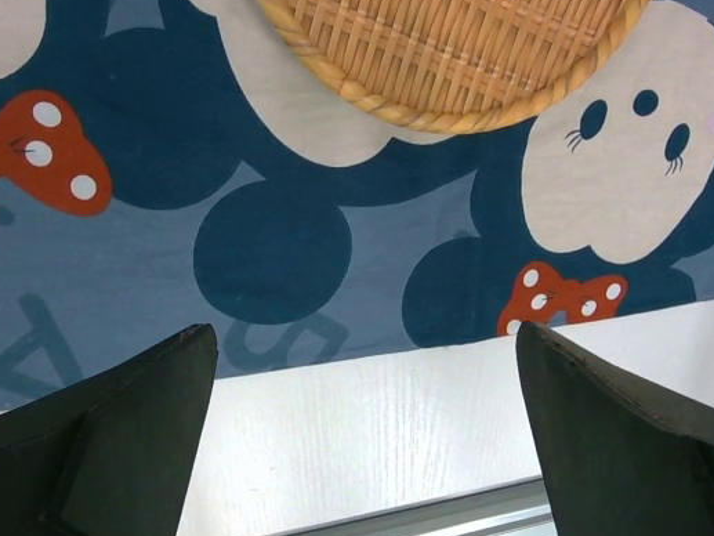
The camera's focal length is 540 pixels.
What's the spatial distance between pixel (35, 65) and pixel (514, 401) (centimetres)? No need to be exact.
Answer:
I'd say 30 cm.
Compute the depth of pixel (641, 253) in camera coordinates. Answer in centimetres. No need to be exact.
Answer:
Pixel (641, 253) sits about 30 cm away.
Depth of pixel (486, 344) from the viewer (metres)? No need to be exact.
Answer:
Roughly 0.30 m from the viewpoint.
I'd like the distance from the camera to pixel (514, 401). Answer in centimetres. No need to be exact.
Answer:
Close to 33 cm.
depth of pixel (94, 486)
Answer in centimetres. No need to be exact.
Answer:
About 8 cm from the camera.
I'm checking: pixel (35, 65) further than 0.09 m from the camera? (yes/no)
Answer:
Yes
